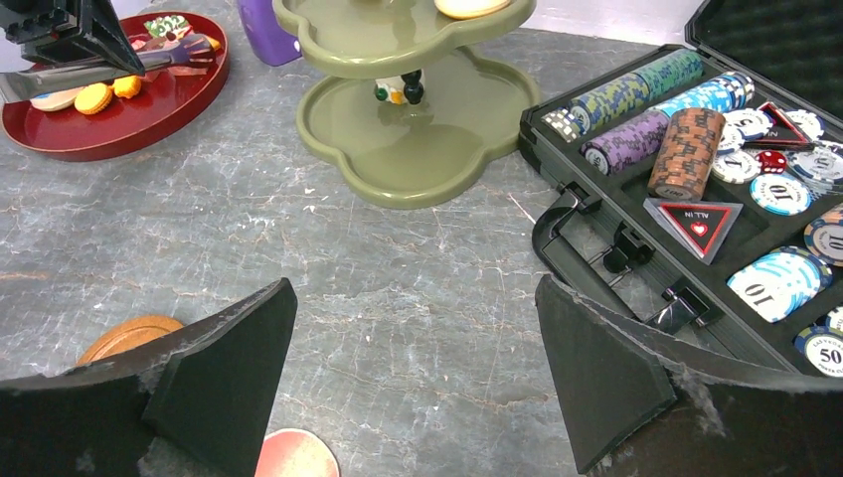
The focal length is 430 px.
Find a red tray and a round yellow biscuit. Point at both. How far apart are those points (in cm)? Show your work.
Red tray: pixel (72, 136), depth ~ 54.8 cm
Round yellow biscuit: pixel (94, 96), depth ~ 56.5 cm
Difference in the image plane ~ 5.9 cm
Depth difference = 56.5 - 54.8 = 1.7 cm
Total distance = sqrt(difference in the image plane**2 + depth difference**2) = sqrt(5.9**2 + 1.7**2) = 6.1 cm
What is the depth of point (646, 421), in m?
0.08
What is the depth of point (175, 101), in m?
0.57
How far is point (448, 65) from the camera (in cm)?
54.4
